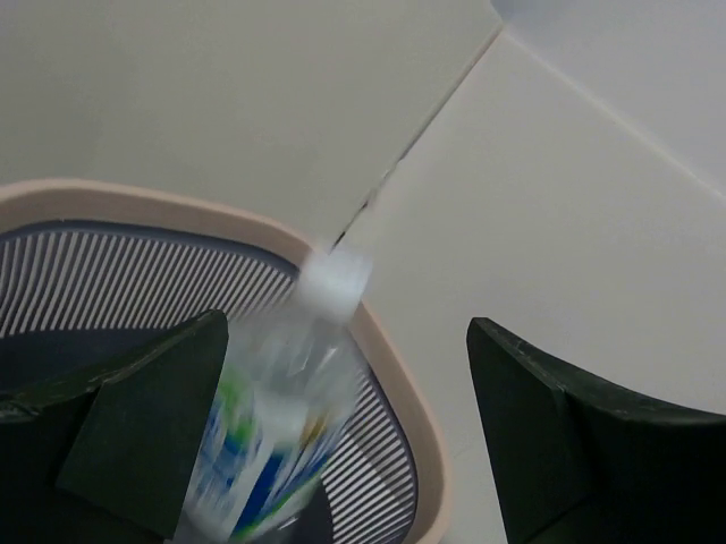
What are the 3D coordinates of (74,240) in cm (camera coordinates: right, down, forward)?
(-16.8, -2.1, 25.7)

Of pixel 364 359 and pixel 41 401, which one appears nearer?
pixel 41 401

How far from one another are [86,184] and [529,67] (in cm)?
50.2

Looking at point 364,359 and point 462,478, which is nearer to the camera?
point 364,359

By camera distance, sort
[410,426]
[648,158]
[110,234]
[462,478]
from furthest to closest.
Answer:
1. [462,478]
2. [648,158]
3. [410,426]
4. [110,234]

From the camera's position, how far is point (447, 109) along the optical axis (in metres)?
0.599

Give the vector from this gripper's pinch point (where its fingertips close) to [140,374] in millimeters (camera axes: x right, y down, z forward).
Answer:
(-41, 4, -55)

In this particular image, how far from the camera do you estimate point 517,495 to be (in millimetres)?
102

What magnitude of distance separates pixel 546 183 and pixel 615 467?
1.715ft

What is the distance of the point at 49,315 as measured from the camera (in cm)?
27.7

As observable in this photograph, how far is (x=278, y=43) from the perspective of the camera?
0.371m

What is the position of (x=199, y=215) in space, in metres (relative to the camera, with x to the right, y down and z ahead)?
(-0.113, -0.041, 0.305)

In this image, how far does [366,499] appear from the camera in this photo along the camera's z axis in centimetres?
29.7

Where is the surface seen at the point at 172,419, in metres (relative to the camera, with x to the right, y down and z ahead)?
(-0.047, 0.036, 0.110)

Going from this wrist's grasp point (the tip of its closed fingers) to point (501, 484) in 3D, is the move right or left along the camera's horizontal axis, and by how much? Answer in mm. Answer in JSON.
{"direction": "right", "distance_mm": 42}

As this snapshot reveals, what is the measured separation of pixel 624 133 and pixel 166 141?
0.468 meters

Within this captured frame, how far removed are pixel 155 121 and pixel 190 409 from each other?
309 millimetres

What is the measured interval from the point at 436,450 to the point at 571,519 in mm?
212

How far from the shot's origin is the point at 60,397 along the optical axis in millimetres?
77

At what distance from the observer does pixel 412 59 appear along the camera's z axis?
0.496m

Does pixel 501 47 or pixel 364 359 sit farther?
pixel 501 47

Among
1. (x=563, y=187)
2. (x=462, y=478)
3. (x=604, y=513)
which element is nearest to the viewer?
(x=604, y=513)

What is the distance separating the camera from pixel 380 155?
604 mm

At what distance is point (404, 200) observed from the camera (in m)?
0.640

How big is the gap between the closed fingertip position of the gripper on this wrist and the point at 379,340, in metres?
0.187

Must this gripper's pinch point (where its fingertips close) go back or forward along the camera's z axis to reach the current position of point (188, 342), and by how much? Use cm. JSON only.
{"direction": "back", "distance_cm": 2.9}

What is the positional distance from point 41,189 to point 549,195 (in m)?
0.496
